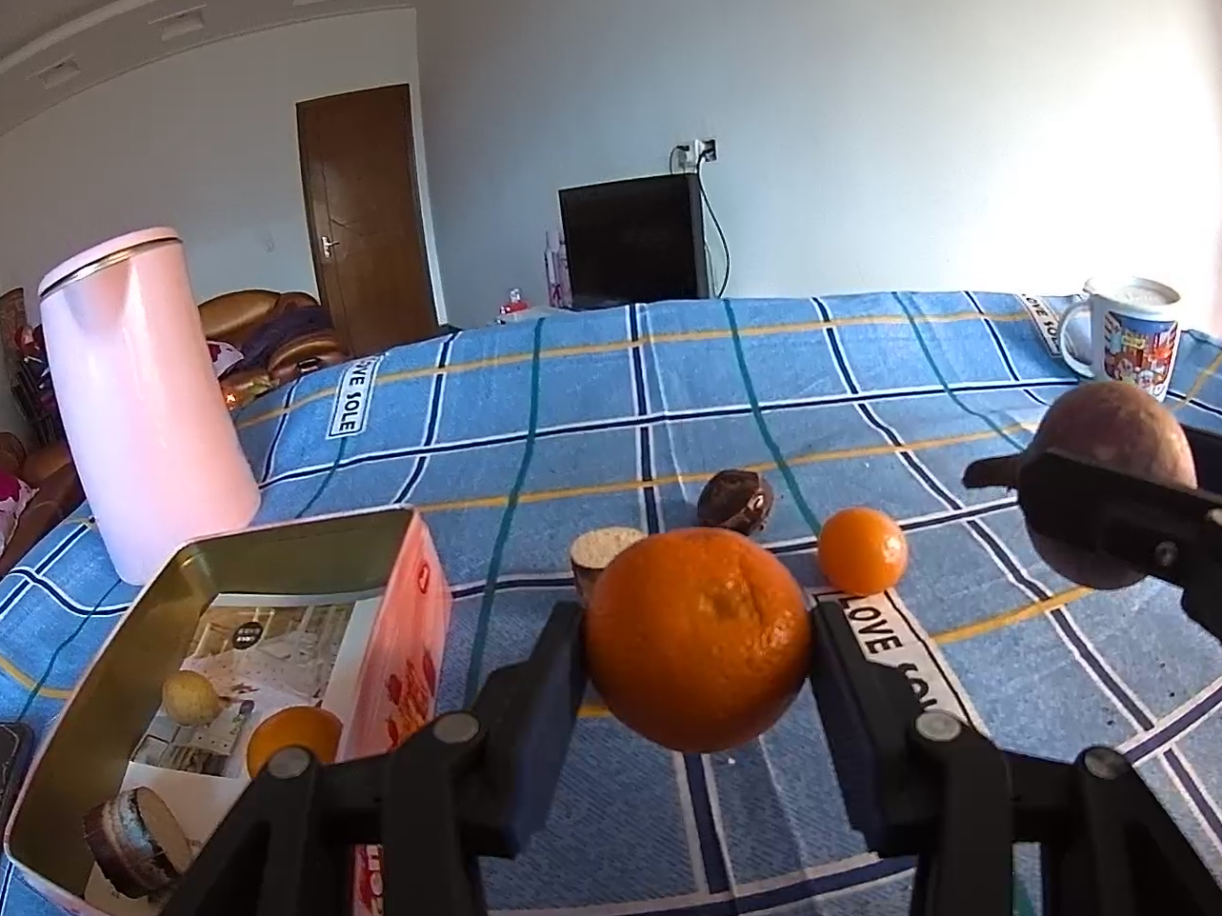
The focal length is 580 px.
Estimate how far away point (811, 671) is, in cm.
10.8
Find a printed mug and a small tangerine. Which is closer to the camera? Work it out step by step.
Printed mug: at (1130, 343), depth ≈ 37.1 cm
Small tangerine: at (860, 548), depth ≈ 22.3 cm
Depths: 22.3 < 37.1
Answer: small tangerine
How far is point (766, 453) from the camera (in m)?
0.35
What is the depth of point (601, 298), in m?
2.05
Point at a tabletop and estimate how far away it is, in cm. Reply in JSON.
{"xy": [905, 388], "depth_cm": 42.3}
